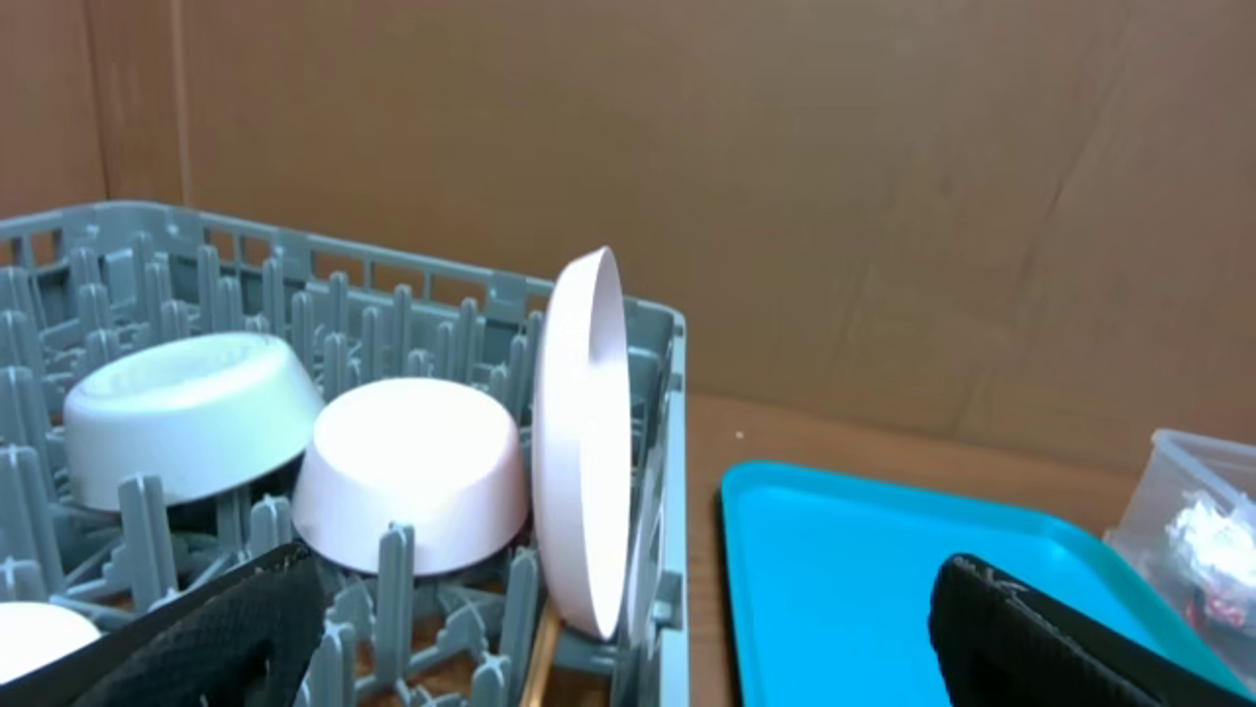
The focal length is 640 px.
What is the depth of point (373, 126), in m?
0.572
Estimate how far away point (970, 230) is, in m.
0.568
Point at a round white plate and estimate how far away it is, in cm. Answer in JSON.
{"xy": [581, 413], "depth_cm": 22.9}
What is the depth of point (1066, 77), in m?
0.517
